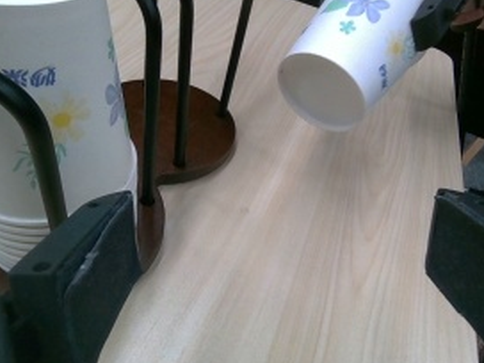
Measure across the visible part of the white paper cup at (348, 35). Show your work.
Real span ≈ 5.4 cm
Edges: (317, 13), (402, 72)
Span in the image = sqrt((402 - 317)^2 + (72 - 13)^2) = 103 px
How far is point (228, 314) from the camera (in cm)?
19.8
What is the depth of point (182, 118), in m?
0.221
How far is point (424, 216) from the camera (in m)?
0.276
